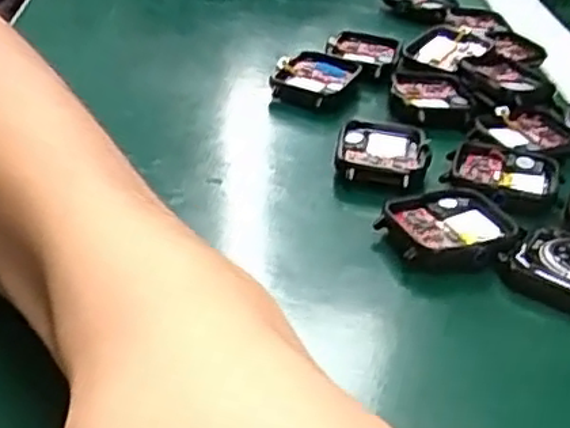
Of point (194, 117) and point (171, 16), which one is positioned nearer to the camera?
point (194, 117)

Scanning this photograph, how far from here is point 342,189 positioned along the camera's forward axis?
12.76 inches

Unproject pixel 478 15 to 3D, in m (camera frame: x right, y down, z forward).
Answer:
(0.119, -0.122, 0.494)

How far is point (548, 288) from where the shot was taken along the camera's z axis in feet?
0.868

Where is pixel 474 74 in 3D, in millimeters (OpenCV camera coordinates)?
(93, -69, 395)

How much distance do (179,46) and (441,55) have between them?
14.4 centimetres

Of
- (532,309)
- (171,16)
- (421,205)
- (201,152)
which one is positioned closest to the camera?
(532,309)

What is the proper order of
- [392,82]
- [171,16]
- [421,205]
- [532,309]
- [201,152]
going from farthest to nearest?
1. [171,16]
2. [392,82]
3. [201,152]
4. [421,205]
5. [532,309]

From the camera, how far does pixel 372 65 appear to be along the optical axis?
0.408 m

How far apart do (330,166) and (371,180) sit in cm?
1.9

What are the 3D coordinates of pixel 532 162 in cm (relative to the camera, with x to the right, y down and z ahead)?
(10.4, -2.2, 33.3)

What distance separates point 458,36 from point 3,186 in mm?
296

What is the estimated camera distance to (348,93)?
0.393 meters

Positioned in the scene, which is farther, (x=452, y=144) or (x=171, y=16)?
(x=171, y=16)

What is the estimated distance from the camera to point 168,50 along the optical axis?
449mm

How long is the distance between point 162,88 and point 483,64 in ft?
0.527

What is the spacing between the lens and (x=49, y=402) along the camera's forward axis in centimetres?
21.9

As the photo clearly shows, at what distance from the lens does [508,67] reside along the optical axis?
1.329 feet

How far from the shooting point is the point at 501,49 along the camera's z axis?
43.1cm

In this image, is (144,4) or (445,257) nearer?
(445,257)

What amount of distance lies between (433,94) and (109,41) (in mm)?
196

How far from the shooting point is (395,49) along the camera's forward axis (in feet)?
1.429
